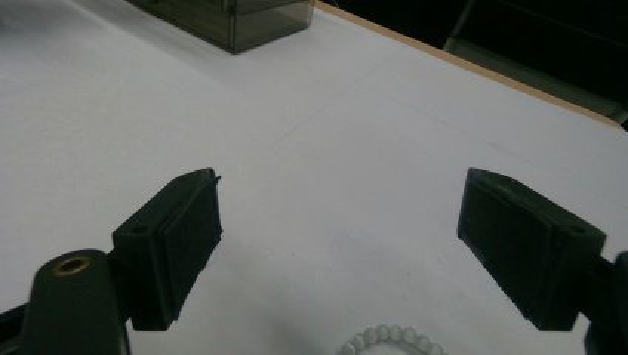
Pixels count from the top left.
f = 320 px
Quick one: depth of the white table cover seen at (333, 148)? Roughly is fine. Say it as you would aloud. It may not be in the frame, in which case answer "N/A". twenty-three centimetres
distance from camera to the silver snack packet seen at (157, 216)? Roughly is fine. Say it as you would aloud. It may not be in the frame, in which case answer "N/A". N/A
Find the distance between the spot at pixel (39, 184) and the spot at pixel (166, 314). Roughly is fine. Say it as you would aloud. fourteen centimetres
